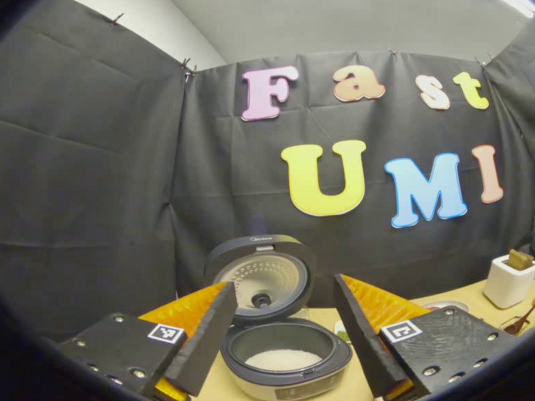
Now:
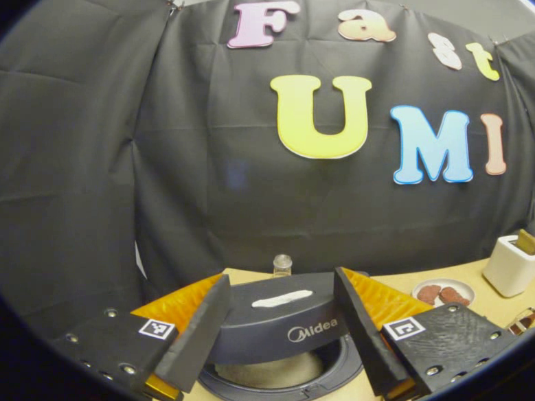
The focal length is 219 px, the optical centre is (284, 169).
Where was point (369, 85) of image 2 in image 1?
[363, 146]
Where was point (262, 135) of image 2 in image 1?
[278, 200]
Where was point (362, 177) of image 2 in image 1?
[364, 225]
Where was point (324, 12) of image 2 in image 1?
[320, 74]
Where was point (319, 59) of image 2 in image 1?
[319, 125]
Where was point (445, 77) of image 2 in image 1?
[434, 120]
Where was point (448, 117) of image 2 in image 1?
[438, 160]
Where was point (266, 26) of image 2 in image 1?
[272, 96]
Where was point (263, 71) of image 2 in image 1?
[274, 141]
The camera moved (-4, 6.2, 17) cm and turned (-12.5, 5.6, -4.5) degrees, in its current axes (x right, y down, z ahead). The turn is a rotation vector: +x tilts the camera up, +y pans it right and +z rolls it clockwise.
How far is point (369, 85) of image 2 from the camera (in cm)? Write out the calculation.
Match in image 1: (363, 146)
Lens distortion: too large to triangulate
Estimated depth ≈ 69.3 cm
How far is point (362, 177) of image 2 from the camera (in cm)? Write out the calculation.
Match in image 1: (364, 225)
Lens distortion: too large to triangulate
Estimated depth ≈ 70.5 cm
